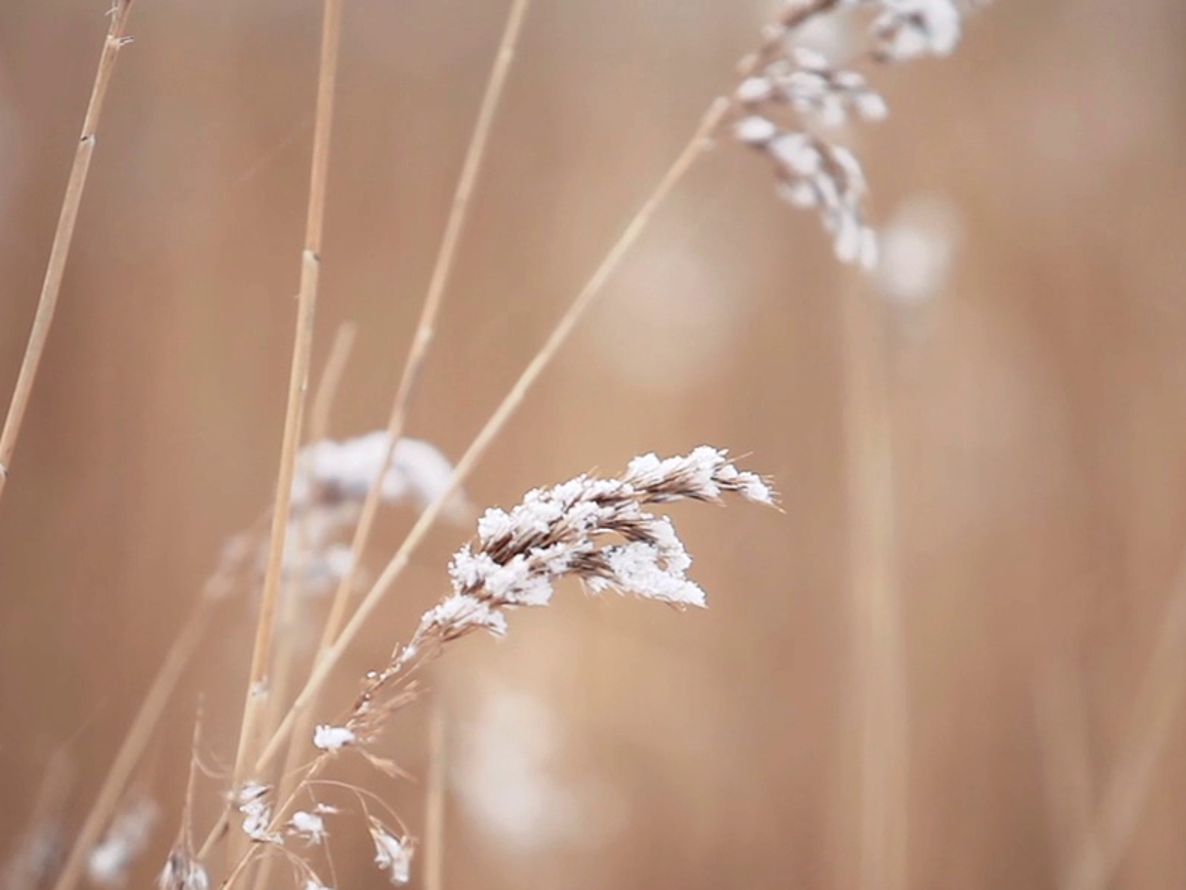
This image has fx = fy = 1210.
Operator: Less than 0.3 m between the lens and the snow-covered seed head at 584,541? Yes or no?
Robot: No
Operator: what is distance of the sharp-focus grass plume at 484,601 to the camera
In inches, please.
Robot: 15.0 in
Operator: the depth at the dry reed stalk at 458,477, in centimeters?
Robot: 45.7 cm
